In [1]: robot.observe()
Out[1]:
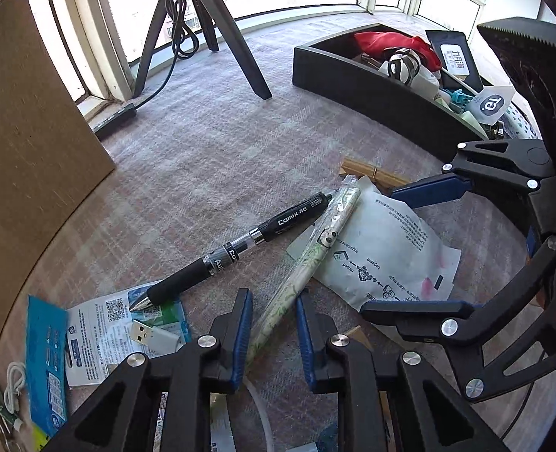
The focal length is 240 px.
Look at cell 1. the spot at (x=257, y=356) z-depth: 10.9 centimetres
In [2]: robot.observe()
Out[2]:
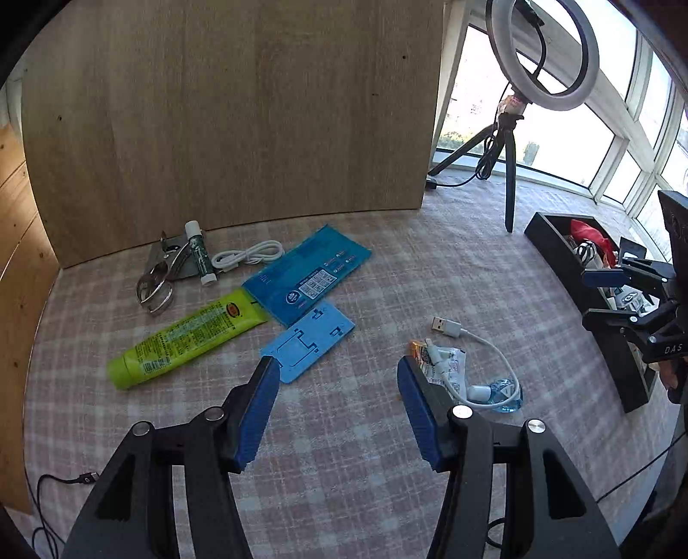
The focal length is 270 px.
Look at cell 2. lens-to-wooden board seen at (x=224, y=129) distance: 21.2 centimetres
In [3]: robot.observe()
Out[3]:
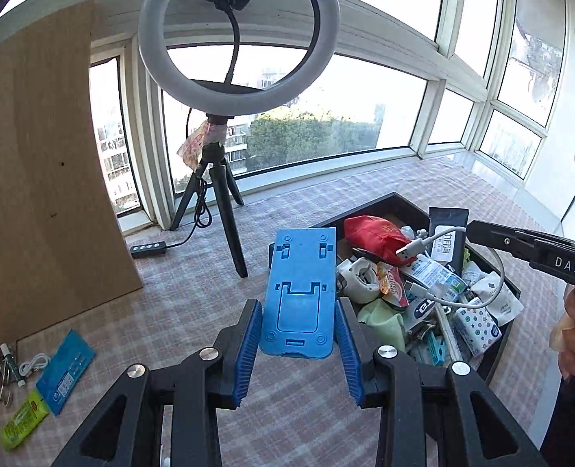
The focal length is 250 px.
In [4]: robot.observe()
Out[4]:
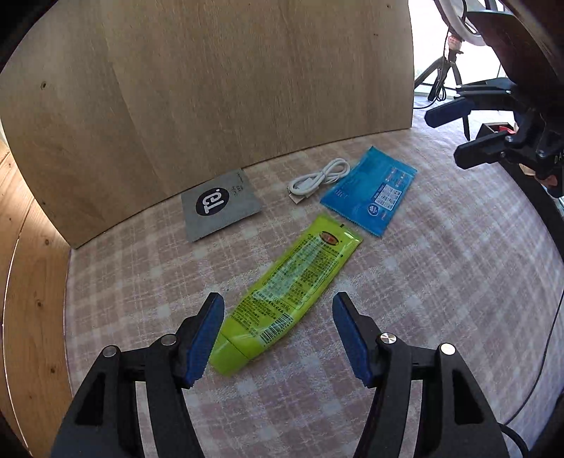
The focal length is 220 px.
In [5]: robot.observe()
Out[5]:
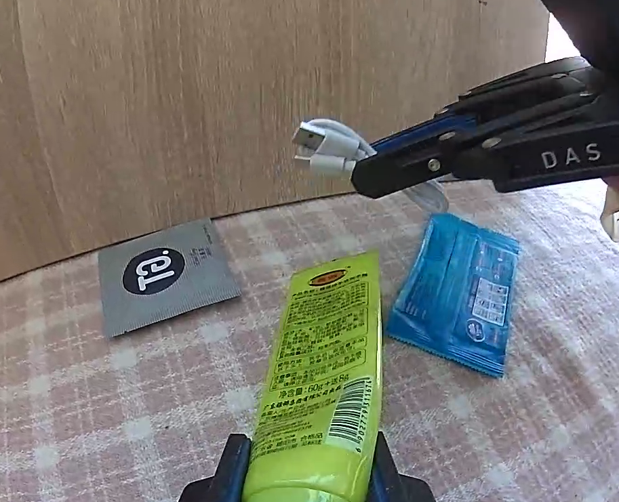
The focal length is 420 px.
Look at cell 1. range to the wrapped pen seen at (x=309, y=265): 11.8 centimetres
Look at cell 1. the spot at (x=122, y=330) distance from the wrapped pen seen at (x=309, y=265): 11.5 centimetres
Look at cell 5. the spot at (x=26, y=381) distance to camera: 17.8 centimetres
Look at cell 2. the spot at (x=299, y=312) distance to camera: 22.4 centimetres
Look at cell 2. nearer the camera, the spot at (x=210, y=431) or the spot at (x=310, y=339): the spot at (x=210, y=431)
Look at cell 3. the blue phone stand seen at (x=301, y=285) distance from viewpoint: 12.2 centimetres
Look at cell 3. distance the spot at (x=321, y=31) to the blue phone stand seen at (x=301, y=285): 31.6 centimetres
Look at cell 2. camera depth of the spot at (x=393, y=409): 18.4 centimetres
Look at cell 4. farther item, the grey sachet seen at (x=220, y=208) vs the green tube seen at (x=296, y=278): the grey sachet
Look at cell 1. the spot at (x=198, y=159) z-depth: 16.8 centimetres
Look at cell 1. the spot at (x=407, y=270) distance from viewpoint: 11.8 centimetres
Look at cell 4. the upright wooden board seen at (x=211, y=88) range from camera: 16.2 centimetres
